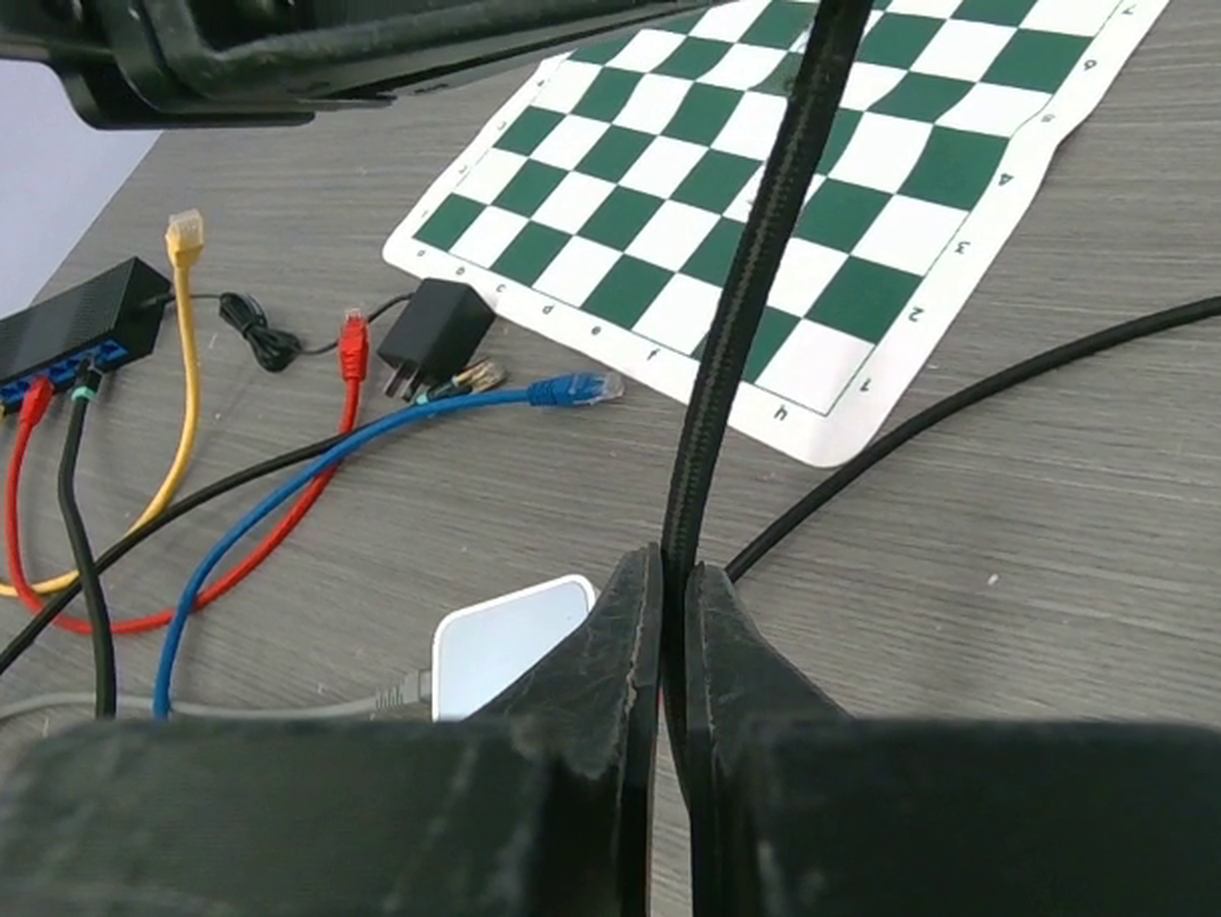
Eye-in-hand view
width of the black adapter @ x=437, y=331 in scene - 4.1 cm
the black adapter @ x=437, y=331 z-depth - 41.7 cm
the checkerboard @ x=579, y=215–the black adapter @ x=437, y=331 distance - 10.1 cm
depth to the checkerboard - 45.7 cm
